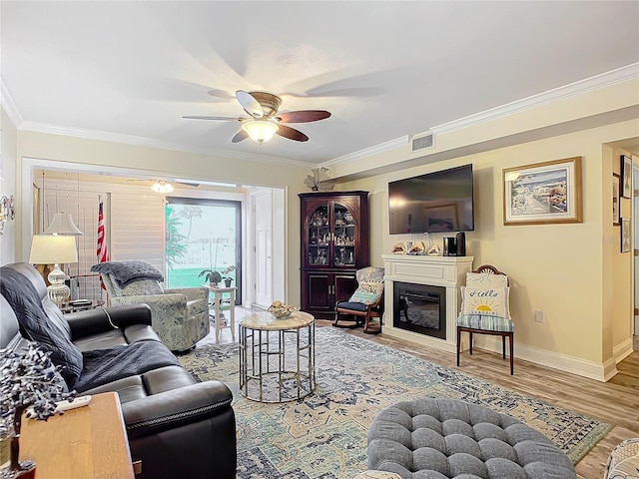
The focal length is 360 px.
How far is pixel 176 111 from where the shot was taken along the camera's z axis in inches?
141

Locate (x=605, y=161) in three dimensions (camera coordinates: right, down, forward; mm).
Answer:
(2611, -715, 3314)

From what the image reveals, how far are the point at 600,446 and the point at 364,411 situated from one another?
144 cm

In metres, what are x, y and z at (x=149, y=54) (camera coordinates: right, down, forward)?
(-1.16, -1.27, 2.48)

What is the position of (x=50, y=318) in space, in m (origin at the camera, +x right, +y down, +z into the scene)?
(-1.77, 0.52, 2.38)

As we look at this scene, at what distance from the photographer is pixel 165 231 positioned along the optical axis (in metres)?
6.43

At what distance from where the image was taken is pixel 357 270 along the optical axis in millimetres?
5559

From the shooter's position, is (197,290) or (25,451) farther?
(197,290)

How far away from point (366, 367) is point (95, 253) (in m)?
4.72

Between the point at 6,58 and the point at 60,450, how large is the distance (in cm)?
281

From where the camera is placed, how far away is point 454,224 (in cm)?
420

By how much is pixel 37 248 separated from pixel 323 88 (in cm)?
318

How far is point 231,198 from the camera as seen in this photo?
710cm

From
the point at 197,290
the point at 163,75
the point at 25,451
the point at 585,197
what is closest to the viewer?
the point at 25,451

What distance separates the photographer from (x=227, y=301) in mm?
7082

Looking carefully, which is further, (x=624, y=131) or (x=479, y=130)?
(x=479, y=130)

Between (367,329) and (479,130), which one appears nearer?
(479,130)

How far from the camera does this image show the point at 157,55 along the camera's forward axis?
2.50 meters

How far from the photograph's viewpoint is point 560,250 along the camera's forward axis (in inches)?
140

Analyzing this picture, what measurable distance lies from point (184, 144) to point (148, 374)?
3461 mm

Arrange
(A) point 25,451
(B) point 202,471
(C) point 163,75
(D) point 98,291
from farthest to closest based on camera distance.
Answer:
1. (D) point 98,291
2. (C) point 163,75
3. (B) point 202,471
4. (A) point 25,451

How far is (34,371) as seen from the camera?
94 centimetres

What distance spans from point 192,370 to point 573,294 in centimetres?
372
